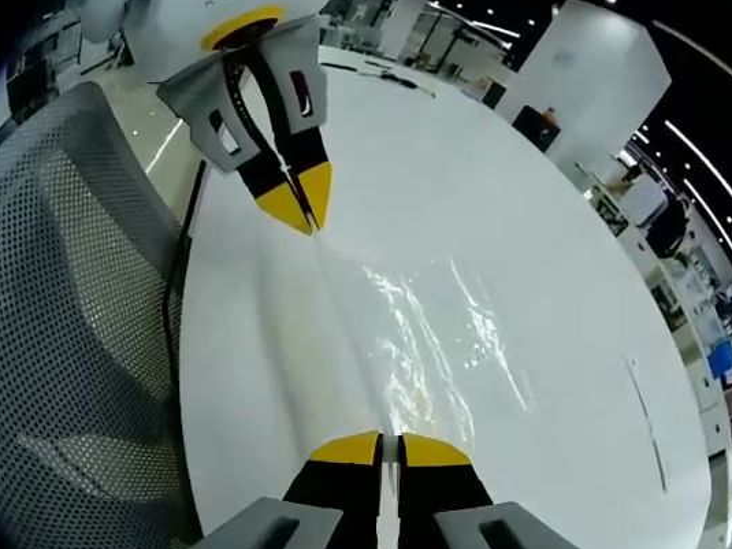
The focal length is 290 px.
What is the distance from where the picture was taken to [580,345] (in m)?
0.296

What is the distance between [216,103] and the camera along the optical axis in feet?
0.371

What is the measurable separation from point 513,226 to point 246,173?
0.408m

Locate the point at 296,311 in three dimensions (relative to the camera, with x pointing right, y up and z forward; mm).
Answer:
(-51, -27, 206)

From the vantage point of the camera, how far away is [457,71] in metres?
3.872

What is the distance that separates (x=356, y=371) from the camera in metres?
0.192

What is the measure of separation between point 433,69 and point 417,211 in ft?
17.328

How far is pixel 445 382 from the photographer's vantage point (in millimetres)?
207

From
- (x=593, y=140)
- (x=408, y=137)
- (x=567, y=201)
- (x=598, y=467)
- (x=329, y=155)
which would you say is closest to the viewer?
(x=598, y=467)

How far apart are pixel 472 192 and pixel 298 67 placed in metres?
0.387

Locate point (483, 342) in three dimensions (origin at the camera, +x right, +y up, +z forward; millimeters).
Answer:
(108, -63, 245)

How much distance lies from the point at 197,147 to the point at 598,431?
446 mm

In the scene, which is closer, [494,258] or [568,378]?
[568,378]

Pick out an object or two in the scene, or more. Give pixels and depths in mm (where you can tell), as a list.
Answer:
- white pillar (593, 74)
- chair (54, 340)
- table (552, 489): 162 mm

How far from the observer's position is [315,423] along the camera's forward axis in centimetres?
16.0

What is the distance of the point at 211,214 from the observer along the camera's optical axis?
0.234 metres

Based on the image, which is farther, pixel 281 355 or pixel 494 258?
pixel 494 258

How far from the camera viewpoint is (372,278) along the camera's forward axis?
0.249m
